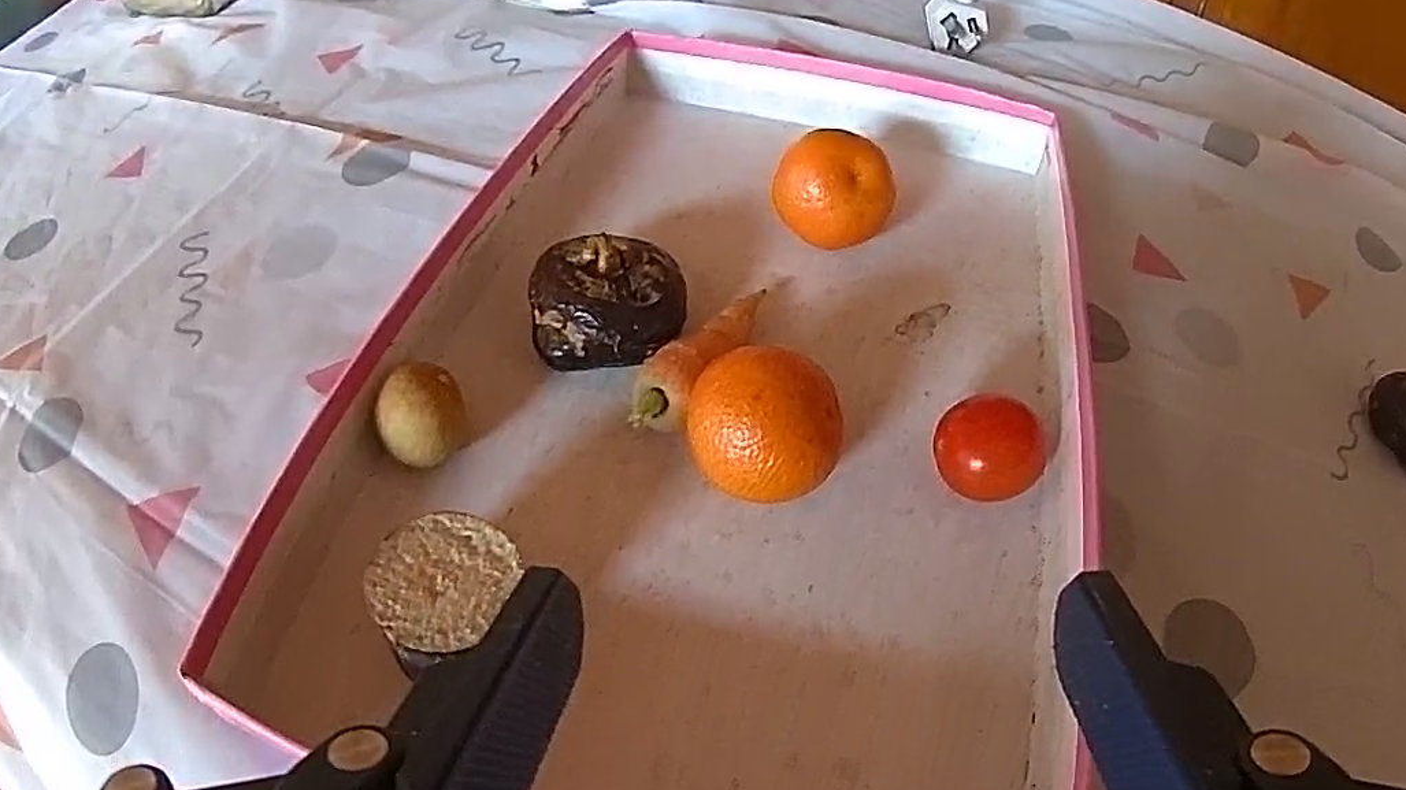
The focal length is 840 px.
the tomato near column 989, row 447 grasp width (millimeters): 30
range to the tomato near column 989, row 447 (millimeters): 209
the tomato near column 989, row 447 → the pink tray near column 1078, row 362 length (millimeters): 39
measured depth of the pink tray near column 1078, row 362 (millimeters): 226
